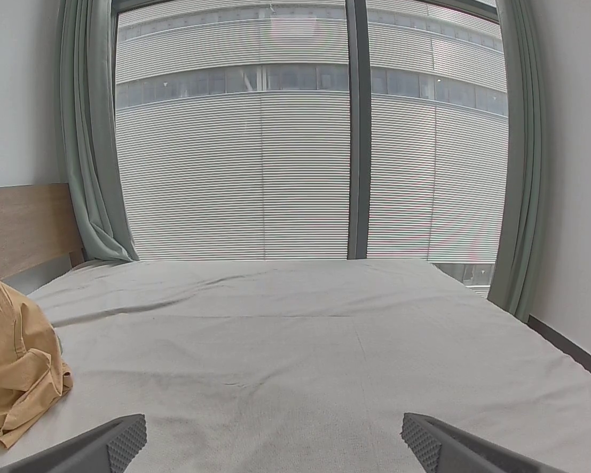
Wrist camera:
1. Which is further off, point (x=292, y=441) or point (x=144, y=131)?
point (x=144, y=131)
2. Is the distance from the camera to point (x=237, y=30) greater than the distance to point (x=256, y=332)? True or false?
true
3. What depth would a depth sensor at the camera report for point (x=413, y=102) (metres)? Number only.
1.42
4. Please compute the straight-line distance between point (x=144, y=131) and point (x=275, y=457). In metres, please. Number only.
1.63
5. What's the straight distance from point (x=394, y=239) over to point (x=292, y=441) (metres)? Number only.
1.33
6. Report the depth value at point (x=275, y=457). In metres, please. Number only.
0.31
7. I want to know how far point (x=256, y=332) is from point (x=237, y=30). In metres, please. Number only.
1.60
